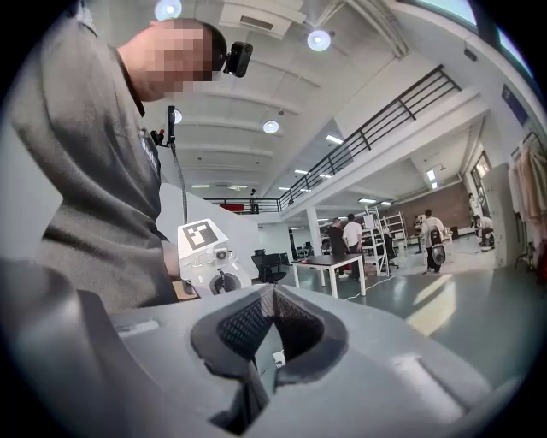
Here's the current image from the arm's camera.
* **farther from camera (the spot at pixel [219, 216] vs the spot at pixel [263, 175]):** spot at pixel [263, 175]
* **dist the spot at pixel [324, 196] to the spot at pixel [263, 175] (meters):** 5.3
* **d(the spot at pixel [210, 183], the spot at pixel [275, 106]) (meters):** 6.0
* **the spot at pixel [275, 106] camera range (meters):** 3.7
* **distance camera to the spot at pixel [355, 169] (meters):** 2.7
* **measured depth of the spot at pixel [210, 183] (meters):** 7.7
* **distant one of the spot at pixel [324, 196], the spot at pixel [332, 126]:** spot at pixel [332, 126]
